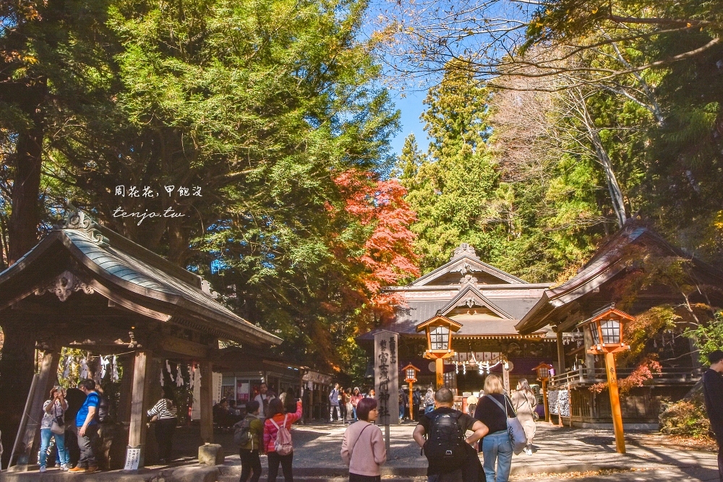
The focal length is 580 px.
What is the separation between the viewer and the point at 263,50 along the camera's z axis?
15.9 meters

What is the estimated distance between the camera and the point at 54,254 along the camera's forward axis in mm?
8688

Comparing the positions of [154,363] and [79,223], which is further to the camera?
[154,363]

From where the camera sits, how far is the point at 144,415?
895cm

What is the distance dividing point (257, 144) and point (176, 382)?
26.8ft

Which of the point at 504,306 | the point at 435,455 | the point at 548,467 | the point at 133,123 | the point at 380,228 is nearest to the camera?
the point at 435,455

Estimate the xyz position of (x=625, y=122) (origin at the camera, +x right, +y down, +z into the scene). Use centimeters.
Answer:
(1141, -512, 2498)

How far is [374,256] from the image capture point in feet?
80.4

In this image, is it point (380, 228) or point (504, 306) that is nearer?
point (380, 228)

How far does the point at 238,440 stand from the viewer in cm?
715

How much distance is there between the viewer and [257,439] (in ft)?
23.7

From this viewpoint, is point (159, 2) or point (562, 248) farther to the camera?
point (562, 248)

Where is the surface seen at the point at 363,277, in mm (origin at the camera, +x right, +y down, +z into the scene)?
(69, 1390, 22250)

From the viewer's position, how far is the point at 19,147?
1388 cm

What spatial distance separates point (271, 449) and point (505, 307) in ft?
79.8

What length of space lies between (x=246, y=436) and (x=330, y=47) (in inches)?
516

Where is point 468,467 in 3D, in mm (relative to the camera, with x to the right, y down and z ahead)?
(950, 2016, 5156)

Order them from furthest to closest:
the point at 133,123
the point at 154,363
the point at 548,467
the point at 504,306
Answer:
the point at 504,306 > the point at 133,123 > the point at 154,363 > the point at 548,467

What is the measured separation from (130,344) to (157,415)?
2.12 meters

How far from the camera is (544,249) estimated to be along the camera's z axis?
112 ft

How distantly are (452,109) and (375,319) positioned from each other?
20139 millimetres

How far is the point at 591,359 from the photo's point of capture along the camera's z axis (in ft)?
53.2

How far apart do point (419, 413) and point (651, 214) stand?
1435cm
